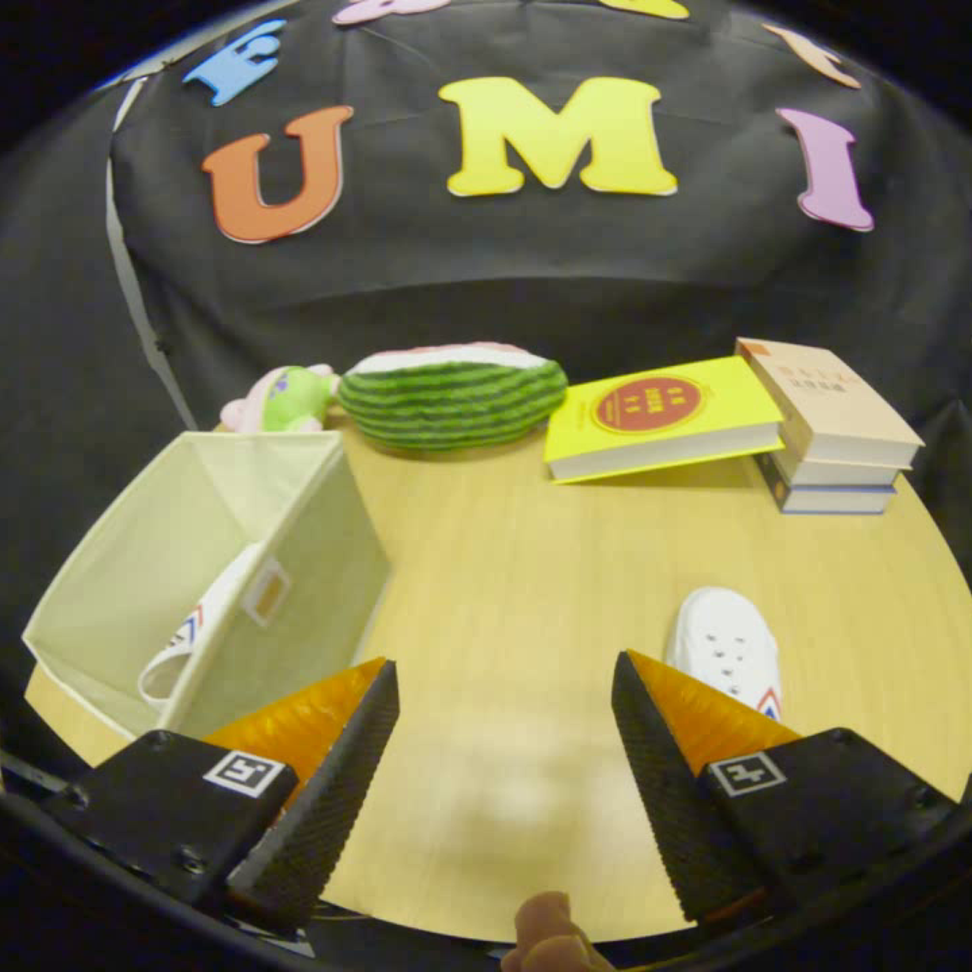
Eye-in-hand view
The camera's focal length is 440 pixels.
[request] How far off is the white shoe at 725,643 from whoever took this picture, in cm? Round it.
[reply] Its depth is about 27 centimeters.
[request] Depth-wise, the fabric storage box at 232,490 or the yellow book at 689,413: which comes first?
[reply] That would be the fabric storage box.
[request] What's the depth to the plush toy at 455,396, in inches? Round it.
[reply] The camera is 19 inches from the plush toy at 455,396.
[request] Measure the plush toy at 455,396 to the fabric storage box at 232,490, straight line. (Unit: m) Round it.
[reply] They're about 0.27 meters apart.
